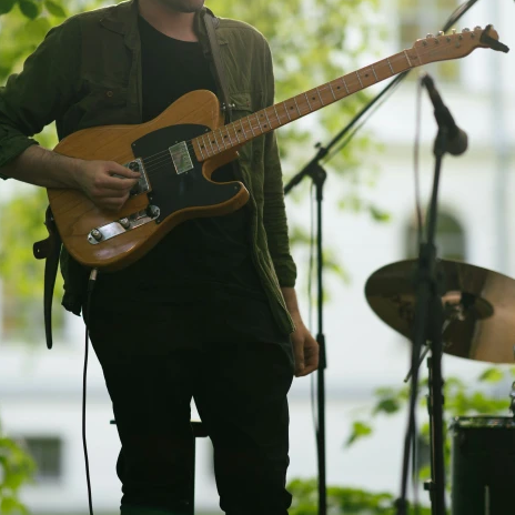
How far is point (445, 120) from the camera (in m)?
7.64
